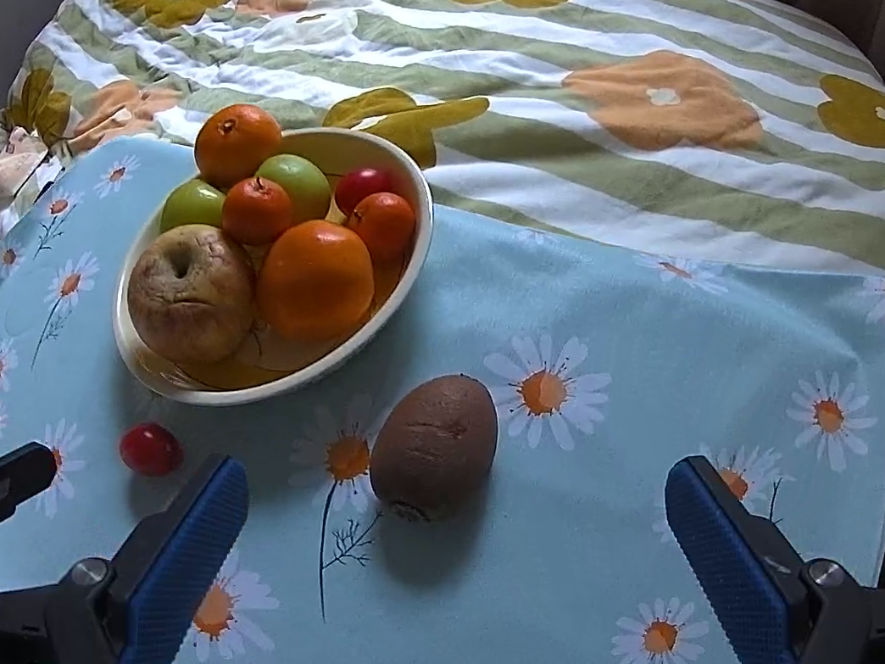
Is the breadth of the brown kiwi smaller than 7.1 centimetres? Answer in JSON.

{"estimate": true}

What's the depth of the cream bowl in this frame in centimeters? Answer in JSON.

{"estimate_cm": 26.4}

From the camera, how far is the red cherry tomato in centimeters? Answer in JSON.

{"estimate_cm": 22.3}

Okay, the brown kiwi versus the striped flower quilt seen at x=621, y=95: which one's closer to the camera? Answer in JSON.

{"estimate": "brown kiwi"}

